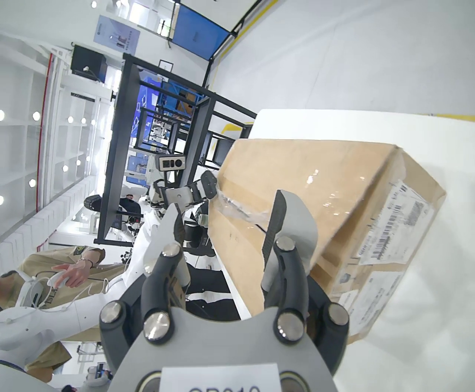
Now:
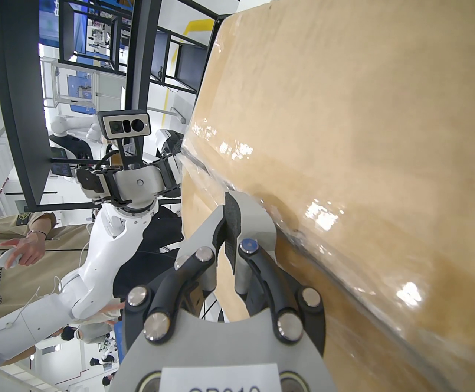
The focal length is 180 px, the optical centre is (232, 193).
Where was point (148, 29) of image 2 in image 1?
[201, 136]
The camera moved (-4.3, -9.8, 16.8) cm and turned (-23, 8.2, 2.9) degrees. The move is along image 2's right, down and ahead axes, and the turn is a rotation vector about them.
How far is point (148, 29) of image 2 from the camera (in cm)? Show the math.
Same point in image 1: (201, 136)
Lens distortion: too large to triangulate
Depth by eye ≈ 44.2 cm
